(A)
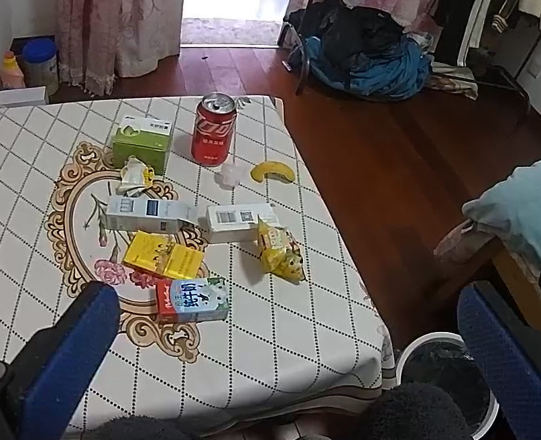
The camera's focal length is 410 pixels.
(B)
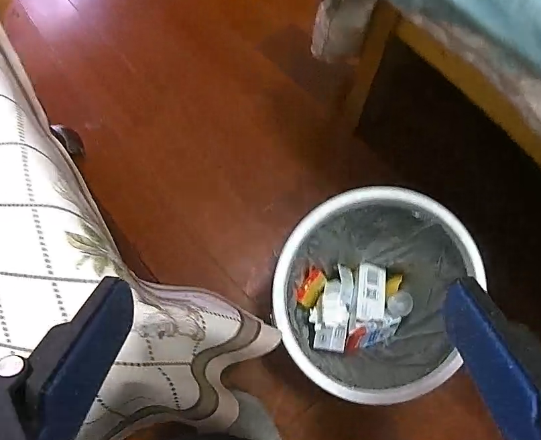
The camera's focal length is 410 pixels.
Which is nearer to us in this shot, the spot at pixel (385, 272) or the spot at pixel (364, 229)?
the spot at pixel (364, 229)
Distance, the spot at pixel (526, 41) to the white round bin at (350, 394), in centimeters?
38.3 cm
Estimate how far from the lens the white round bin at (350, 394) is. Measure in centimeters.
40.4 cm
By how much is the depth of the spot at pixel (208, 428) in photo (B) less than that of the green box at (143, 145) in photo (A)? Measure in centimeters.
27.6 cm
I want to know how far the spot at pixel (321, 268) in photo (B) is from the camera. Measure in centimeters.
60.1 cm
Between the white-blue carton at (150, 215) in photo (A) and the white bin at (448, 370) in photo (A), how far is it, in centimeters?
70.0 cm
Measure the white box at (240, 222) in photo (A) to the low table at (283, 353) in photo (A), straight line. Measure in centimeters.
19.4 cm
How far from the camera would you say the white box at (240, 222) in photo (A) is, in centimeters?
58.6 cm
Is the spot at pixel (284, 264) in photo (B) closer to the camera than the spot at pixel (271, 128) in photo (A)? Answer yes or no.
yes
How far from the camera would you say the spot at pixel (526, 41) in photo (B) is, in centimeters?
27.7 cm
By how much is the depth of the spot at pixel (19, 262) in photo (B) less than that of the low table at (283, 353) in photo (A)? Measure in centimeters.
23.2 cm
